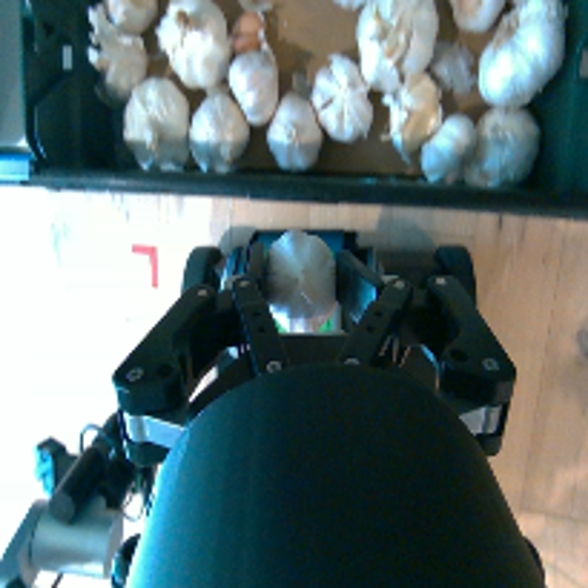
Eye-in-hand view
Input: Kindly provide the distance between pixel 35,242 and pixel 70,150. (in cm)
Output: 75.9cm
Input: Along the viewing direction, how far away is pixel 107,136 (cm)?
Output: 29.8cm
Input: Which sits further from the lens, pixel 61,90 or pixel 81,500?
Output: Pixel 81,500
Input: How much extra depth does pixel 73,228 have over pixel 70,150 (cm)?
Output: 60.0cm
Input: the depth at pixel 35,242 (cm)?
Output: 88.7cm
Input: How far from pixel 47,96 is pixel 73,228 (cm)?
Output: 70.4cm
Input: how far pixel 61,90 from pixel 107,136
(in cm)
Output: 4.1cm
Input: distance from camera to pixel 47,96 (cm)?
Output: 25.1cm
